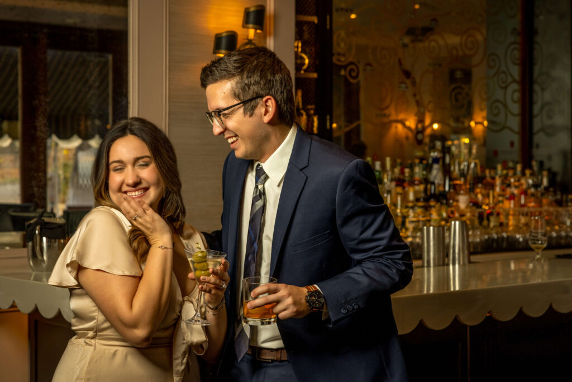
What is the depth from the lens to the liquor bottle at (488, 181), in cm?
487.9
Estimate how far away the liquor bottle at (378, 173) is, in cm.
448.8
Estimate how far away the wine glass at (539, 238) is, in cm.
359.2
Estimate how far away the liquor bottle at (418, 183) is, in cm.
454.3
